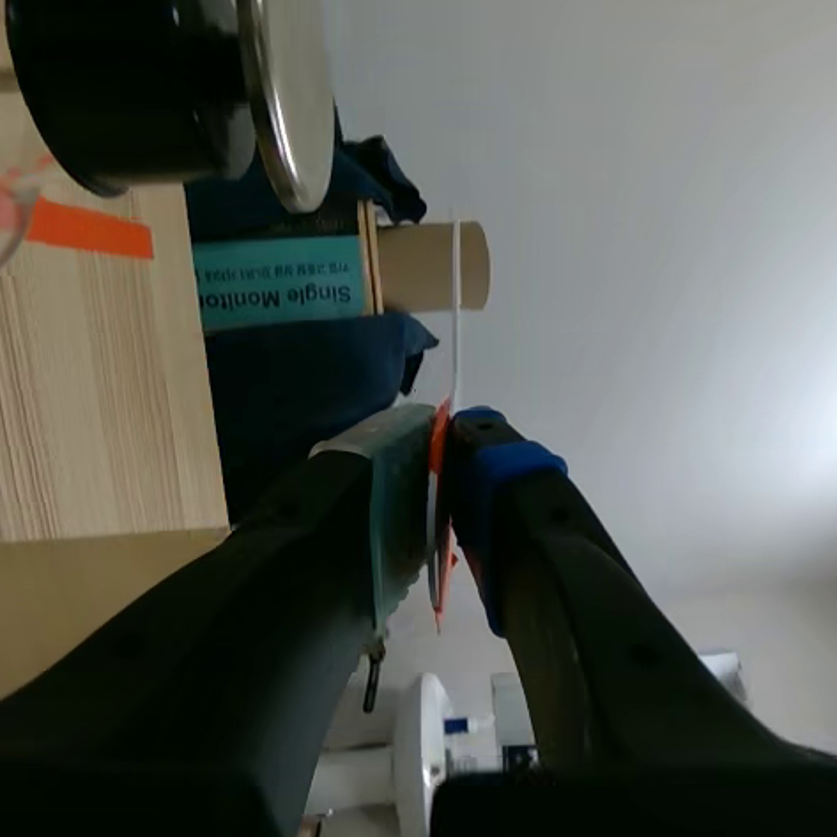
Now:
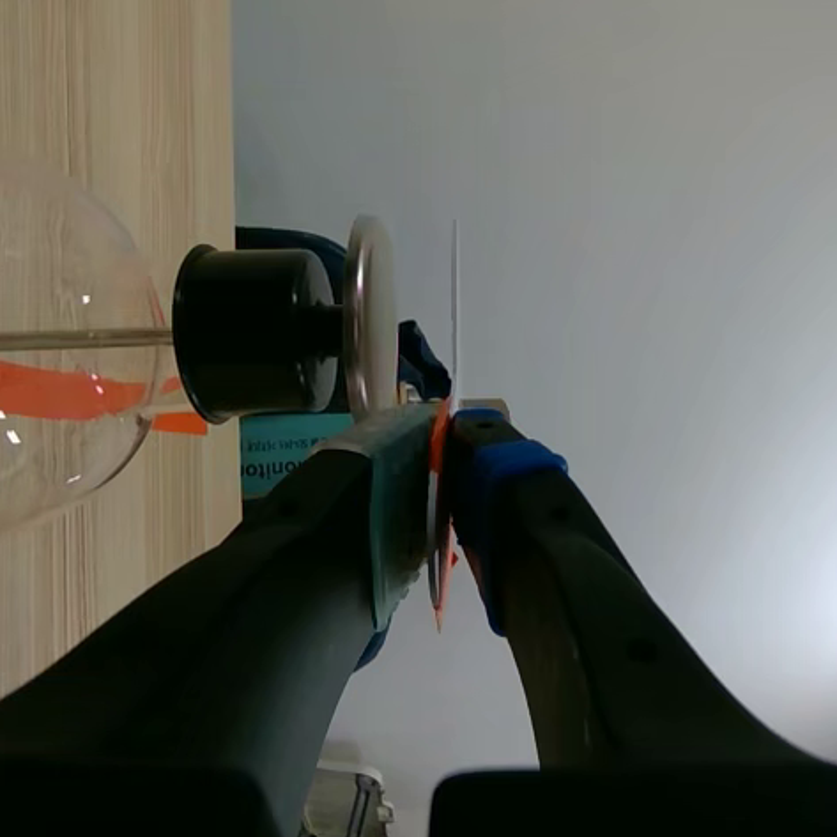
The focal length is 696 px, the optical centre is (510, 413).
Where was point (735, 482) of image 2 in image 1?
[718, 313]
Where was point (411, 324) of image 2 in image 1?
[376, 141]
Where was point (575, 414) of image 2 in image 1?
[557, 243]
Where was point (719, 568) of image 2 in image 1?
[698, 400]
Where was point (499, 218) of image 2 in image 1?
[471, 16]
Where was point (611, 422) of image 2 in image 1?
[593, 250]
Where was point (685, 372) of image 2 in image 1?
[673, 196]
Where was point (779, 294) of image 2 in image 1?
[777, 106]
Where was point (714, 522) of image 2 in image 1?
[695, 354]
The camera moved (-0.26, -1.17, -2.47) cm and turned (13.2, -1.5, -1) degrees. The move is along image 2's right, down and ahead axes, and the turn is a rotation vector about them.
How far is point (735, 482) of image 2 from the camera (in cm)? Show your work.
In image 1: (718, 313)
Lens distortion: small
With the camera's turn undone = (718, 313) rotated by (-13.2, 1.5, 1) degrees = (737, 478)
Shift in y = 478 - 482 = -4 px, too small to triangulate
Depth by eye ~ 126.8 cm
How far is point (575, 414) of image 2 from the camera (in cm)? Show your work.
In image 1: (557, 243)
Lens distortion: small
With the camera's turn undone = (557, 243) rotated by (-13.2, 1.5, 1) degrees = (575, 407)
Shift in y = 407 - 414 = -7 px, too small to triangulate
Depth by eye ~ 114.1 cm
